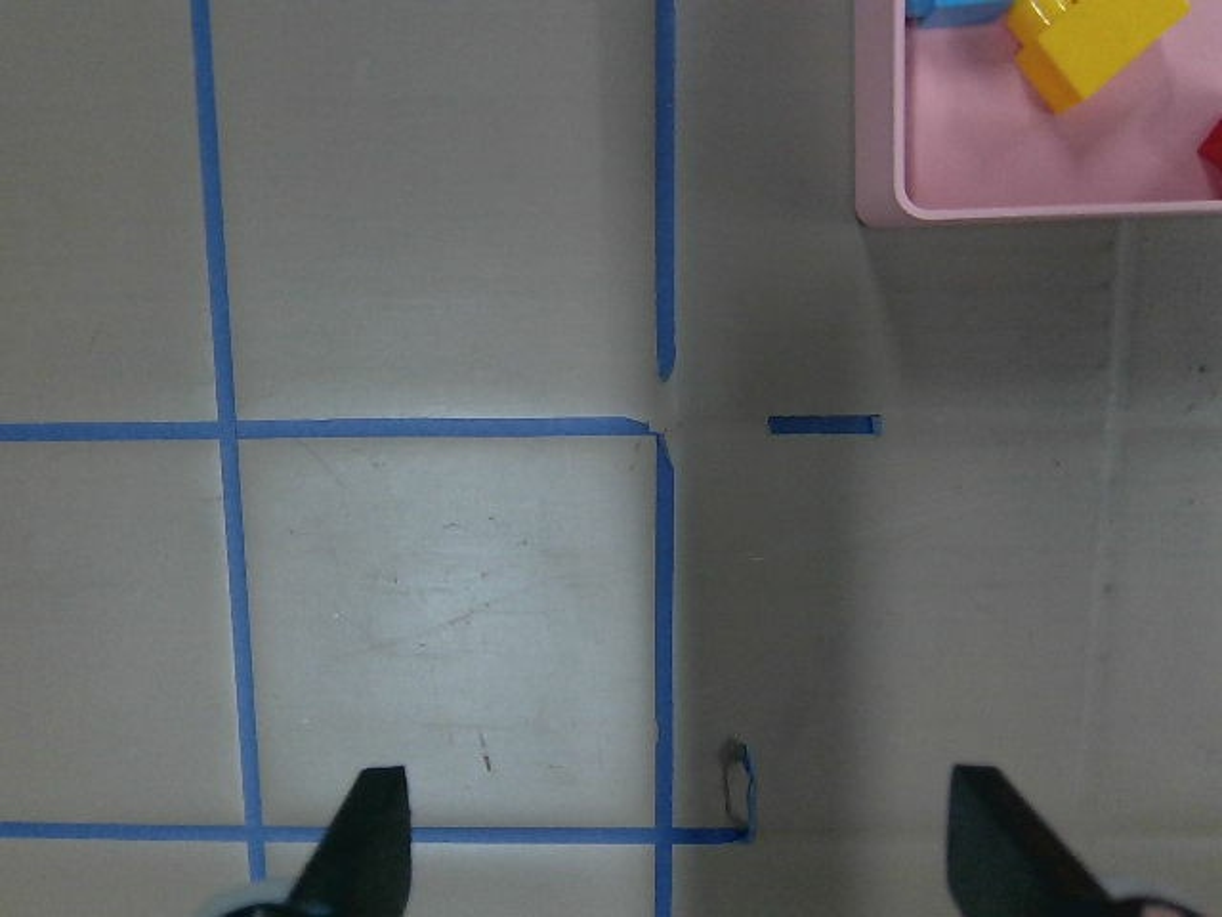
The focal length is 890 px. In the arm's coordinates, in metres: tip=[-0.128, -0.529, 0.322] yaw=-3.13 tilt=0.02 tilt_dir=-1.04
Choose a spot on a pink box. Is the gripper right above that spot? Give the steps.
Pink box: at (961, 144)
Where the gripper would land: (649, 509)
Gap right in the picture ≈ 0.163 m
Gap up in the picture ≈ 0.190 m
Picture right, in the arm's axes = (cos(yaw), sin(yaw)) = (cos(-3.13), sin(-3.13)) = (-1.000, -0.012)
Picture up, in the arm's axes = (-sin(yaw), cos(yaw)) = (0.012, -1.000)
Move = gap right · picture right + gap up · picture up = 0.163 · (-1.000, -0.012) + 0.190 · (0.012, -1.000) = (-0.161, -0.192) m
Target = tip + move = (-0.128, -0.529) + (-0.161, -0.192) = (-0.289, -0.721) m
Length of the move = √((-0.161)² + (-0.192)²) = 0.251 m
Lined up (within 0.02 m)? 0.251 ≥ 0.02, so no
